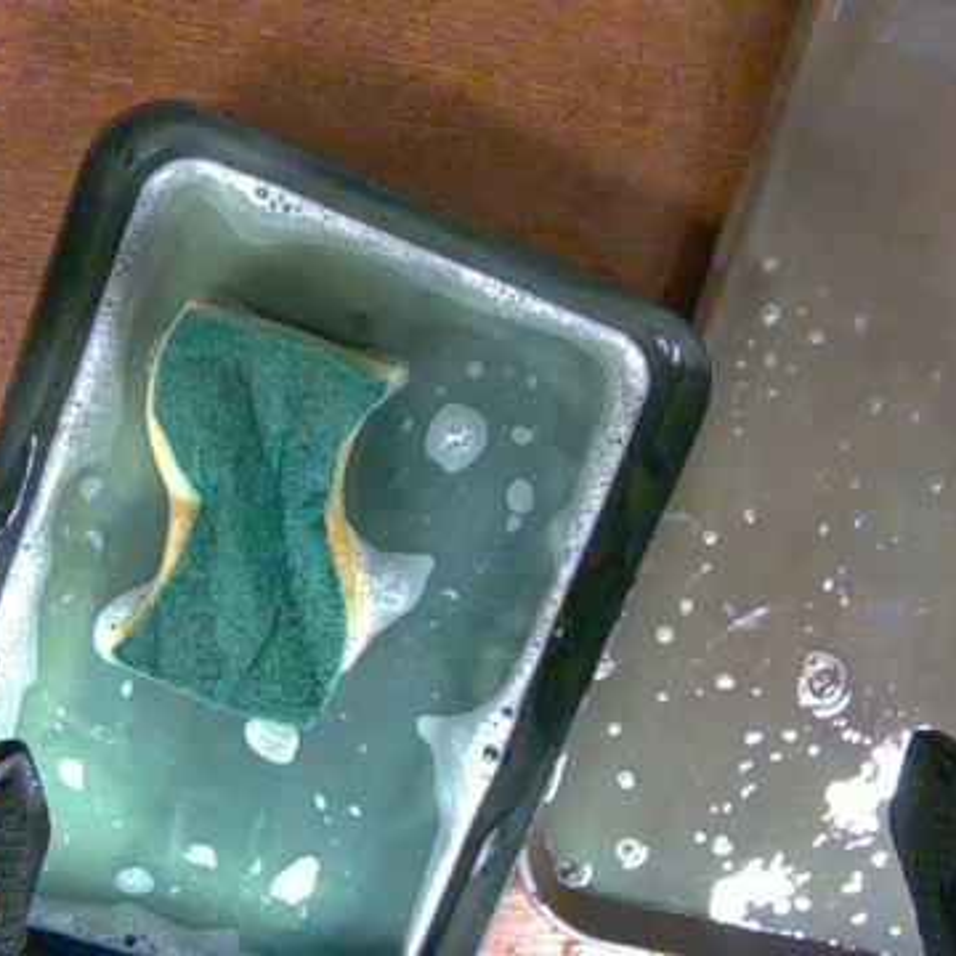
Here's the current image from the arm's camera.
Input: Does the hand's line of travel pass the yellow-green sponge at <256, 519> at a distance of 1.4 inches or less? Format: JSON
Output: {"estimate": false}
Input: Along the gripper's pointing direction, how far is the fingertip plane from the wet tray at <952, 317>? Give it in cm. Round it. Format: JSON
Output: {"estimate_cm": 24}
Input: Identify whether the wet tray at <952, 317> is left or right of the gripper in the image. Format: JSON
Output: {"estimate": "right"}
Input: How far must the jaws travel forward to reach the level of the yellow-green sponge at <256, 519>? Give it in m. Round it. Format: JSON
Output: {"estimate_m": 0.15}
